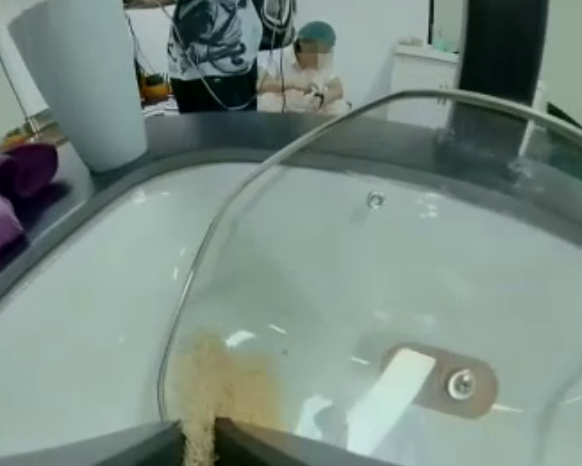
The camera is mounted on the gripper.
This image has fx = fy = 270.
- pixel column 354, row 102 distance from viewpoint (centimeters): 238.8
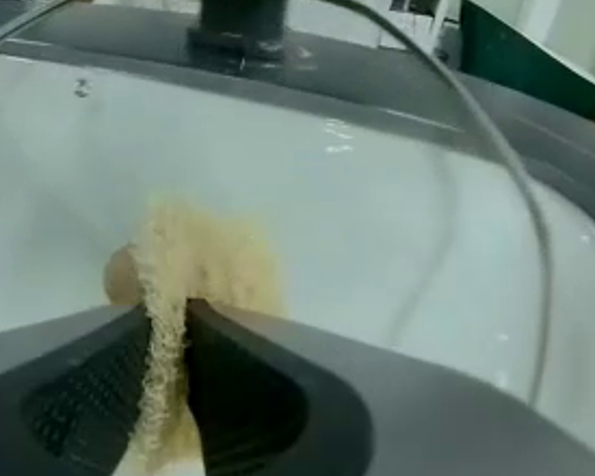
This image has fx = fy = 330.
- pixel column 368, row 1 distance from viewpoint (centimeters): 165.2
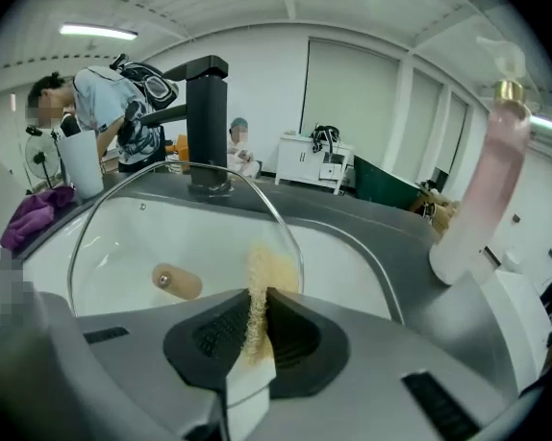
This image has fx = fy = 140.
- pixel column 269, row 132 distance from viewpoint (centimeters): 221.9
